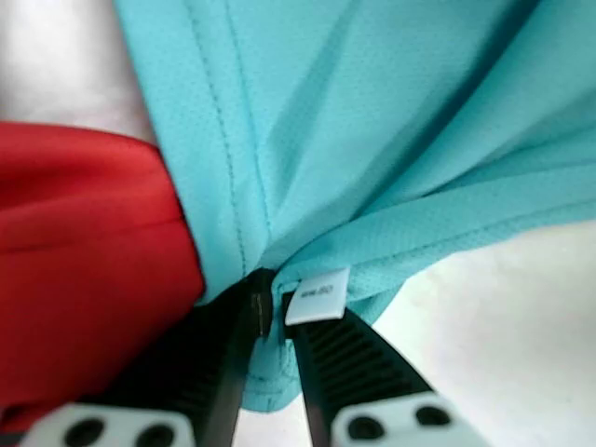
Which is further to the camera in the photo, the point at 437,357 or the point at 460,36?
the point at 437,357

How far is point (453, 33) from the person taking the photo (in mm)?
103

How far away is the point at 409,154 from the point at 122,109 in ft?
0.257

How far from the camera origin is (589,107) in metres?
0.108

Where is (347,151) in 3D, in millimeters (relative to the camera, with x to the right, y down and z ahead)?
(13, -19, 113)

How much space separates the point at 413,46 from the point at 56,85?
0.299ft

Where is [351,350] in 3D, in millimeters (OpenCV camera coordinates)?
(12, 28, 92)

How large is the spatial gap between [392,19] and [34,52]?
89 mm

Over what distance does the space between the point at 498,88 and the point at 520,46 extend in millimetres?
10

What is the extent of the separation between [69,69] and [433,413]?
0.374 ft

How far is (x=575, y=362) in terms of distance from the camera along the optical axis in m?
0.142

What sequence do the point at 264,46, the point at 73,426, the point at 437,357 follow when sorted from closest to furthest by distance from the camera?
the point at 73,426 → the point at 264,46 → the point at 437,357

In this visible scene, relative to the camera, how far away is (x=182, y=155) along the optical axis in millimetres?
102

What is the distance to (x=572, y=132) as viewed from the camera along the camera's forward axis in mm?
111

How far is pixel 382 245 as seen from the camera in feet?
0.382

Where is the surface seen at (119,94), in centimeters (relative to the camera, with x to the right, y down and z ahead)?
(-4.6, -3.3, 11.0)

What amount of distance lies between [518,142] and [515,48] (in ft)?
0.077

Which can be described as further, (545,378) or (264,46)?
(545,378)

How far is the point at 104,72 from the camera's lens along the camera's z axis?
10.8 centimetres

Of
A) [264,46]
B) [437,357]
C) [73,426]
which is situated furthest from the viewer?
[437,357]

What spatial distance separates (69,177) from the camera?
90 mm

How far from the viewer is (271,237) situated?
4.78 inches
